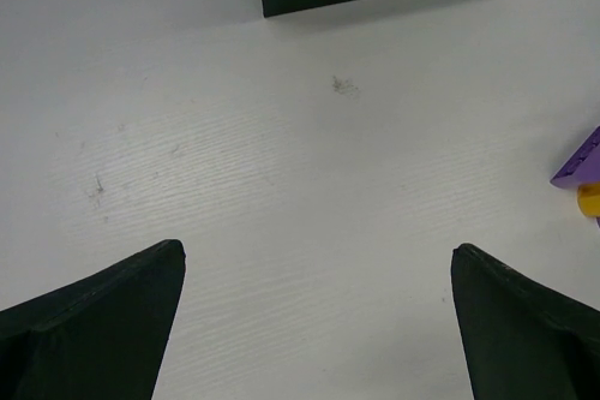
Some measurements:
Give me the fingertip distance to the purple lego at x=593, y=161. In centimetres, please. Digits only.
27.1

